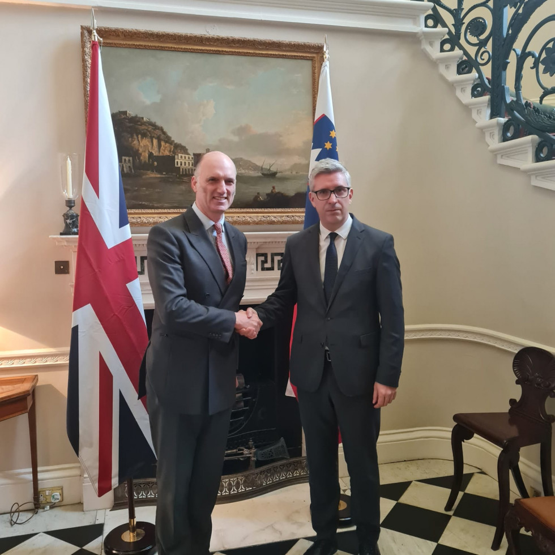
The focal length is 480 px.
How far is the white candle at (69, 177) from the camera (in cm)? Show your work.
Opposite edges: (69, 156), (68, 198)
Actual size: about 21.9 cm
Size in the image = sqrt((69 - 68)^2 + (198 - 156)^2) = 42 px
Distance = focal length * actual size / size in the image = 480 * 21.9 / 42 = 250.3 cm
